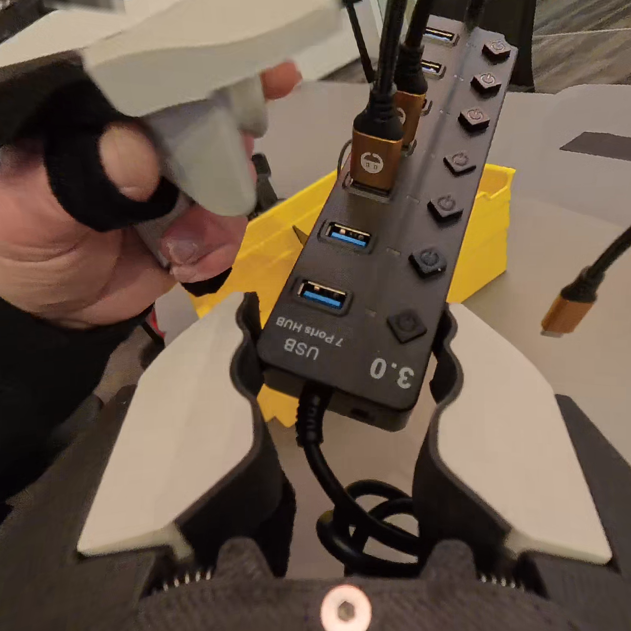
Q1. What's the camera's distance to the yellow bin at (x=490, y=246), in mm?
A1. I'd say 365 mm.

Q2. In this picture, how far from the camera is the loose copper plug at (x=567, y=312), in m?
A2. I'd say 0.140 m.

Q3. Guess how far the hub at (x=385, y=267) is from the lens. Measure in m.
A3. 0.118 m, roughly.

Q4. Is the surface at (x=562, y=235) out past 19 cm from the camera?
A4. Yes

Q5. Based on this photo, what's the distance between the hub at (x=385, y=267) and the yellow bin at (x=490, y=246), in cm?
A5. The distance is about 28.8 cm.

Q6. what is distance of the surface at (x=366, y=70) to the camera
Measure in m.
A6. 1.763 m, roughly.

